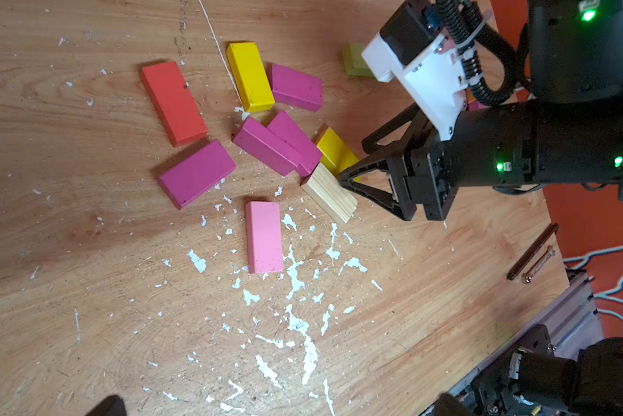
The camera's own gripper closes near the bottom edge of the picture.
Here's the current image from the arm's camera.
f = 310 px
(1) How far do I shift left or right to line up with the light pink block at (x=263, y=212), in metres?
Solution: 0.013 metres to the left.
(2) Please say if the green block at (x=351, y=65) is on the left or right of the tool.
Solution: Right.
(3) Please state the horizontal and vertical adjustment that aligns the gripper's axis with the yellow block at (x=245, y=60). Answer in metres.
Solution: 0.031 metres to the left; 0.097 metres up.
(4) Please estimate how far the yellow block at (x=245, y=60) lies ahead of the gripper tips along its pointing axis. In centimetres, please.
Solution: 26.3 centimetres.
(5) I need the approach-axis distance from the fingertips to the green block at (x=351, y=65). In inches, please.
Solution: 13.4 inches.
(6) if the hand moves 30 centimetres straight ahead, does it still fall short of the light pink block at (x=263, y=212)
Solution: Nope.
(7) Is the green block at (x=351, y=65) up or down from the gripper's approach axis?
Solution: Up.
